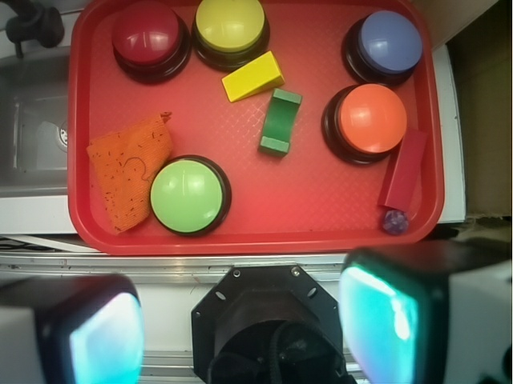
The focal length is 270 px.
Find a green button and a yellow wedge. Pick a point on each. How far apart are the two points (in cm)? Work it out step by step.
Green button: pixel (186, 196), depth ≈ 25.2 cm
Yellow wedge: pixel (252, 78), depth ≈ 27.6 cm
Difference in the image plane ≈ 14.0 cm
Depth difference = 27.6 - 25.2 = 2.4 cm
Straight-line distance = √(difference in the image plane² + depth difference²) = √(14.0² + 2.4²) = 14.2 cm
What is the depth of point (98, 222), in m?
0.283
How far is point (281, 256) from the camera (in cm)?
27.8
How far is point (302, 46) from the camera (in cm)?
29.2
